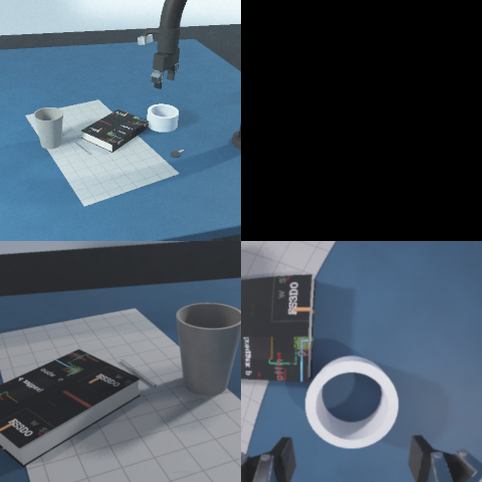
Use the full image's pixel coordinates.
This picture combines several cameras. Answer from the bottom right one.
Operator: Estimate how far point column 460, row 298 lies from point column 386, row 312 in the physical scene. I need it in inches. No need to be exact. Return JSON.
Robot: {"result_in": 4}
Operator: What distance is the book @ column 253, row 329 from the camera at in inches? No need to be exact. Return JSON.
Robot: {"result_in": 8}
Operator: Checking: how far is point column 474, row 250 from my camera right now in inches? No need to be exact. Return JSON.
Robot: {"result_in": 9}
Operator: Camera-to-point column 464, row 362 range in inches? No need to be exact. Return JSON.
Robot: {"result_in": 10}
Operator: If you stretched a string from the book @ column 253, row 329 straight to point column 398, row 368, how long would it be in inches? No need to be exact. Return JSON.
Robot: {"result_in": 7}
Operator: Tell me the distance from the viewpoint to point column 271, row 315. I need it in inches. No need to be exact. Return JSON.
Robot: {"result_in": 8}
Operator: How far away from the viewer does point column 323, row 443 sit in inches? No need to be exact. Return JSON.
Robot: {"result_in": 10}
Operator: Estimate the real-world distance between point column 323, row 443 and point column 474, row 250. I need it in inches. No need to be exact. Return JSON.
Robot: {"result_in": 14}
